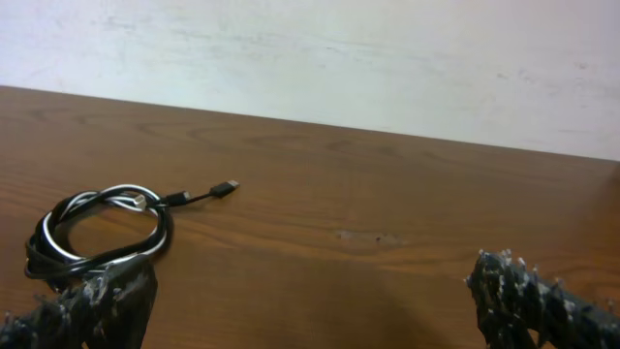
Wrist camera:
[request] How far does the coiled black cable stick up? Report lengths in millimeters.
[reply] around 23 mm
